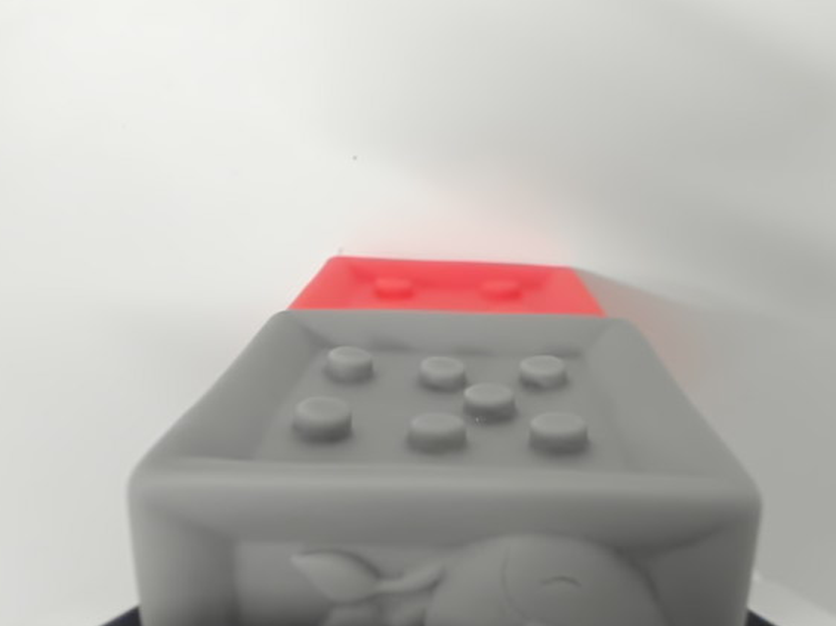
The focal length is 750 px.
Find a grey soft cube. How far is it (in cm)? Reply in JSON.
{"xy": [410, 499], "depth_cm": 7.2}
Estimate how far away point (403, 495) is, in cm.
7.2
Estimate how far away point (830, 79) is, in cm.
15.1
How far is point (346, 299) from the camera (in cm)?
14.1
